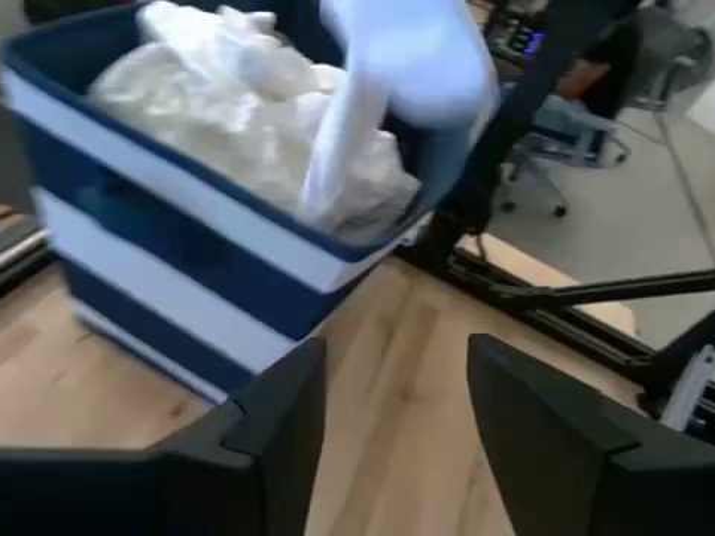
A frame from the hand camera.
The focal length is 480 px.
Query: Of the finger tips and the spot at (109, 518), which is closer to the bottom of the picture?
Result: The spot at (109, 518) is nearer the bottom of the picture than the finger tips.
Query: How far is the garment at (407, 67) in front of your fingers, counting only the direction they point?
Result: Projected onto the approach axis, the distance from the fingertips to the garment at (407, 67) comes to 8.7 inches.
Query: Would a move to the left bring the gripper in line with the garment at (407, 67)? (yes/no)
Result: no
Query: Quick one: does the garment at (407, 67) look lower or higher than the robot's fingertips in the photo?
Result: In the photo, the garment at (407, 67) appears higher than the robot's fingertips.
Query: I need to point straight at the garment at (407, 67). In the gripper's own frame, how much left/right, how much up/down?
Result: To line the gripper up with the garment at (407, 67) in its own frame, it should move 1.0 inches to the right and 2.9 inches up.
